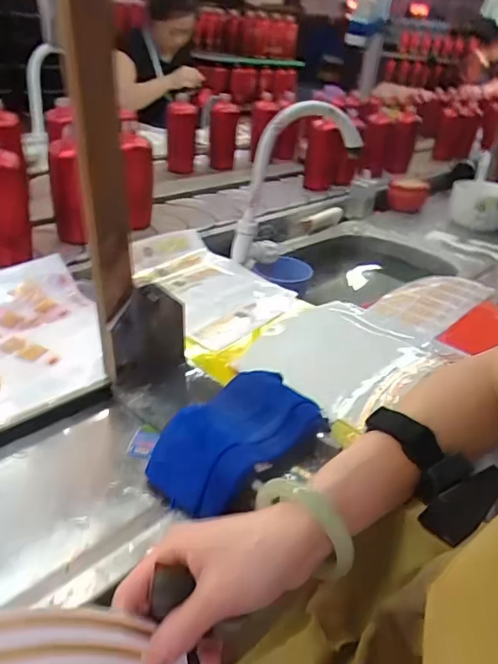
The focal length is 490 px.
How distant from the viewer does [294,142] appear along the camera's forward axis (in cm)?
154.2

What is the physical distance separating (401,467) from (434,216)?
1.079m

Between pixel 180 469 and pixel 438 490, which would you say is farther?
pixel 180 469

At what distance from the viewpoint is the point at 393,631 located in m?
0.355

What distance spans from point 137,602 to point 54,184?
0.768 m

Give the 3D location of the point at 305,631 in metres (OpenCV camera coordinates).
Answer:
(0.050, 0.265, 0.433)

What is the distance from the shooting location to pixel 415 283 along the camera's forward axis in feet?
2.979

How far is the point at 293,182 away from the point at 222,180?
9.68 inches

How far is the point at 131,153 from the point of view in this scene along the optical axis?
89.7 cm

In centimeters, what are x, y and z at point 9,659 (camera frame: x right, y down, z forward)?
(-11.6, 15.8, 23.7)

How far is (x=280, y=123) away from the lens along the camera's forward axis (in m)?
0.809

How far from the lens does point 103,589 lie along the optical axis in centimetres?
36.6

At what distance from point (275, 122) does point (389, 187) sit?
2.120 ft

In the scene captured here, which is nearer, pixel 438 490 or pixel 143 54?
pixel 438 490

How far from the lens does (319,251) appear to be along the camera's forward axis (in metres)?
1.076

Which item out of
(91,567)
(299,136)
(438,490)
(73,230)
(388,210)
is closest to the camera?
(438,490)

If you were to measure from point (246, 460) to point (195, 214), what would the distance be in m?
0.797

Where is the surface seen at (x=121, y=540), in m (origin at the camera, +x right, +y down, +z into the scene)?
(-0.105, 0.172, 0.403)

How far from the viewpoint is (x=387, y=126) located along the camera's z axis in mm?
1538

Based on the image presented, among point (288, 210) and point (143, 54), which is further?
point (143, 54)

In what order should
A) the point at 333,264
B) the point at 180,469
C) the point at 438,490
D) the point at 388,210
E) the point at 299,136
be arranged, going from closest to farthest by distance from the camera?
the point at 438,490 < the point at 180,469 < the point at 333,264 < the point at 388,210 < the point at 299,136

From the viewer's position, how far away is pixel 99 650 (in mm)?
273

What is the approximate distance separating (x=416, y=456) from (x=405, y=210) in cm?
114.4
